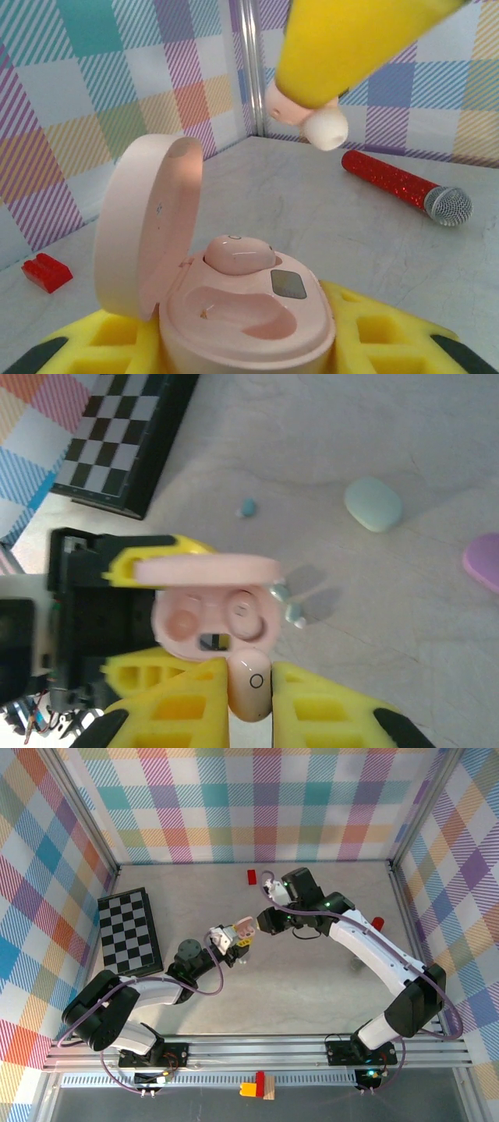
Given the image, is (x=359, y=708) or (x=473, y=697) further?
(x=473, y=697)

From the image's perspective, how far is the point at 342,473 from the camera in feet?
1.134

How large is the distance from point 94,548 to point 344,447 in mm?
301

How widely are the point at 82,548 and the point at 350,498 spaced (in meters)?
0.249

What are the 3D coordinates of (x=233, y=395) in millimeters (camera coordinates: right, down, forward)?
(-18, -241, 439)

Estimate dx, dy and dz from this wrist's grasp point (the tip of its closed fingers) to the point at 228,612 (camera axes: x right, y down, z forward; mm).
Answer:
(-9, -12, 46)

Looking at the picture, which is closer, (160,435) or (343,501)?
(343,501)

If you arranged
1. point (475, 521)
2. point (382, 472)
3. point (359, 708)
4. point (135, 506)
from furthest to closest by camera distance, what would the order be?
point (135, 506)
point (382, 472)
point (475, 521)
point (359, 708)

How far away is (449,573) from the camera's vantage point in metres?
0.281

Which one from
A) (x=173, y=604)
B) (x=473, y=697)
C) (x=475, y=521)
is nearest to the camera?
(x=173, y=604)

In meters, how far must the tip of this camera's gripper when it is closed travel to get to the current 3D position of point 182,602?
0.062

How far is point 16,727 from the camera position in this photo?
0.463 m

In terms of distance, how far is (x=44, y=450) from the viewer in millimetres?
580

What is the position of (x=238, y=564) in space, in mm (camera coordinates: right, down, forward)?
(-3, 1, 110)

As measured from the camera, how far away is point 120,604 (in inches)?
7.25

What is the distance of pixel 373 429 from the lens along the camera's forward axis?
0.343 m

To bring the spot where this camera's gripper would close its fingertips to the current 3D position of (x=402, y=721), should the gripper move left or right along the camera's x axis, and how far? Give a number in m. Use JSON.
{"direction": "right", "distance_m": 0.029}

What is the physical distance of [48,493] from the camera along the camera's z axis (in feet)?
1.865

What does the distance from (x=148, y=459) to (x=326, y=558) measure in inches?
11.27

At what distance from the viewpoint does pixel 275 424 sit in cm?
39.9

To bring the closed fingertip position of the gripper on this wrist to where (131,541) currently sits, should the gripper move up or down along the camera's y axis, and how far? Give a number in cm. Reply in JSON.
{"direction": "up", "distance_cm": 4.5}

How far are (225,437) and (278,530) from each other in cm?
16.6

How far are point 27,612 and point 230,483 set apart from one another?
314 mm

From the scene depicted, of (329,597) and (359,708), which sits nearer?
(359,708)

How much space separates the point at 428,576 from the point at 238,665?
267 mm

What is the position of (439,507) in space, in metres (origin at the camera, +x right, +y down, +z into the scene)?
(0.190, -0.053, 0.298)

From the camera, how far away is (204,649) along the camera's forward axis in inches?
5.59
